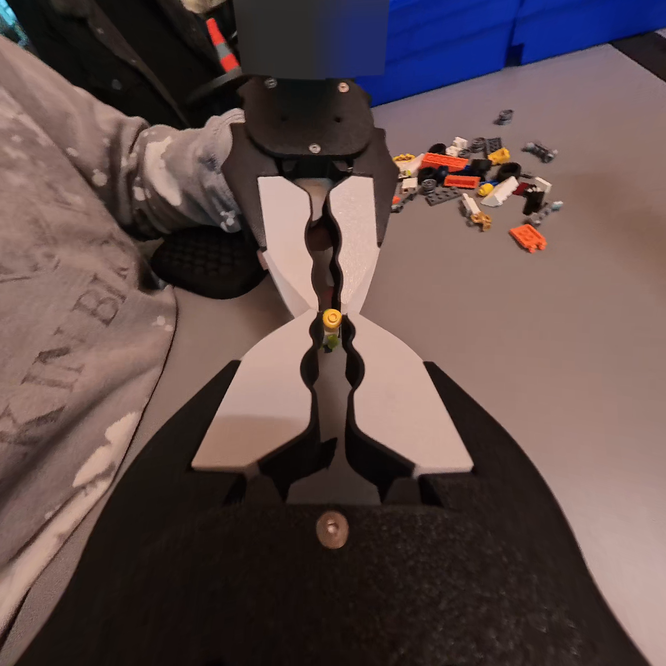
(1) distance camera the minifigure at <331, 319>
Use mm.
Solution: 138
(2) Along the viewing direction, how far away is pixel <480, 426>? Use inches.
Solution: 2.9
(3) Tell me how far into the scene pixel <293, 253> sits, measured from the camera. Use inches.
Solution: 5.9
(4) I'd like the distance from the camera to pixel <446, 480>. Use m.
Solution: 0.061
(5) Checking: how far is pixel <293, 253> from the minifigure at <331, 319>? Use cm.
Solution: 4.3
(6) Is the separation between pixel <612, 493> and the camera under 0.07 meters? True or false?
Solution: False.
